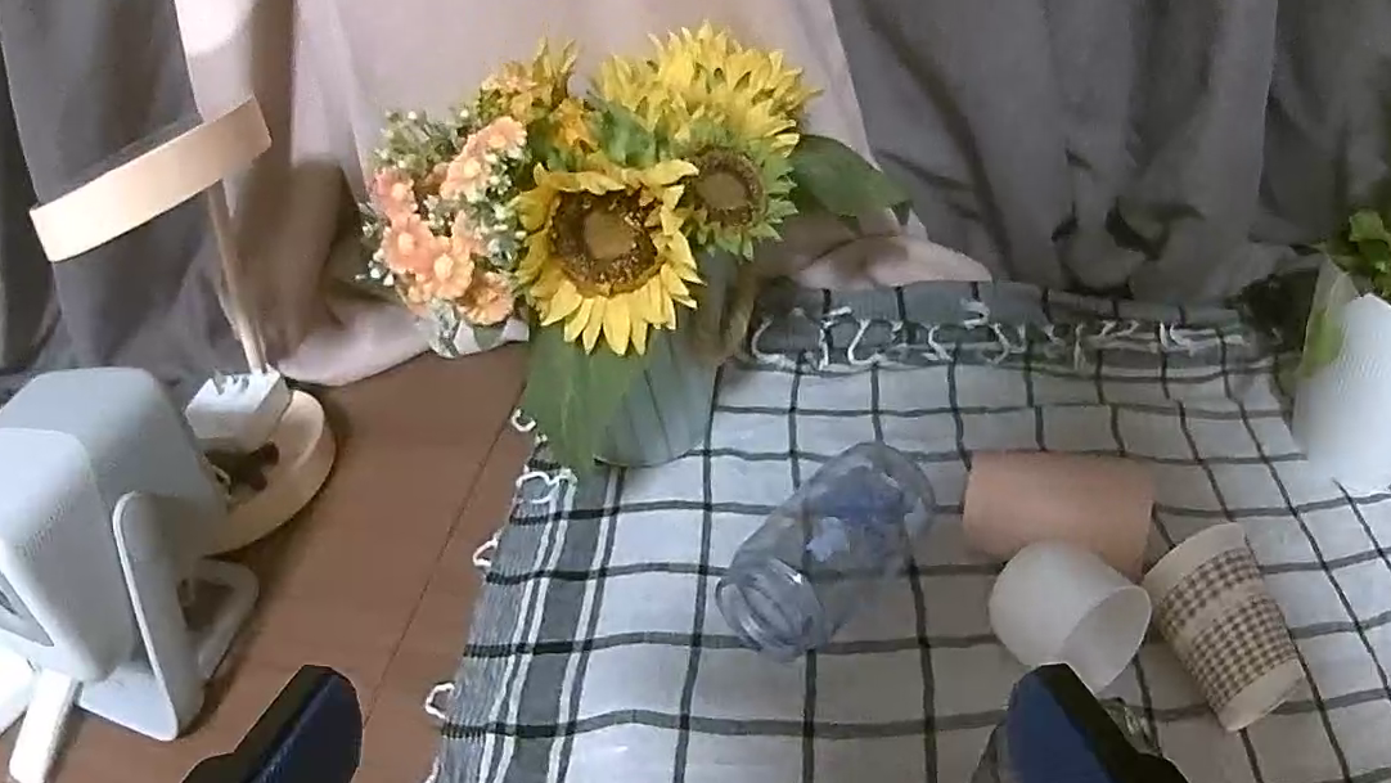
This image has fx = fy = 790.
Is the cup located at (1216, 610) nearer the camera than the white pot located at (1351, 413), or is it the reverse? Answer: The cup
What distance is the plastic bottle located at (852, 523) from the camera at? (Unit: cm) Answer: 38.4 cm
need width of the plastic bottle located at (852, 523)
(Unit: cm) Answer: 6.2 cm
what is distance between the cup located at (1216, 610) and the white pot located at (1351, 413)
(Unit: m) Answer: 0.248 m
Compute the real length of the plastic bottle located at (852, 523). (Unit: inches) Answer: 5.1 in
